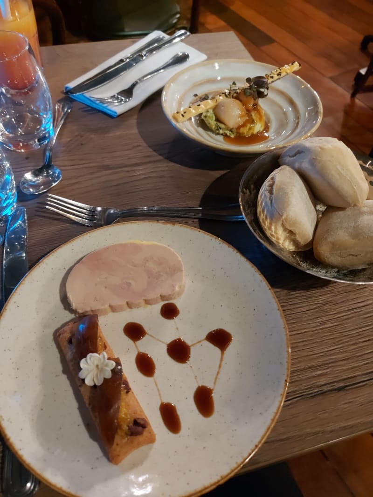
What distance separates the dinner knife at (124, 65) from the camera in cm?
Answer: 74.7 cm
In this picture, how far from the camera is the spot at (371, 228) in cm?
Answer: 50.9 cm
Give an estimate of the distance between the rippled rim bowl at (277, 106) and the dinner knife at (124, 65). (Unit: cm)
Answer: 22.4 cm
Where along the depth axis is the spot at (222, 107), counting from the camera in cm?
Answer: 67.1 cm
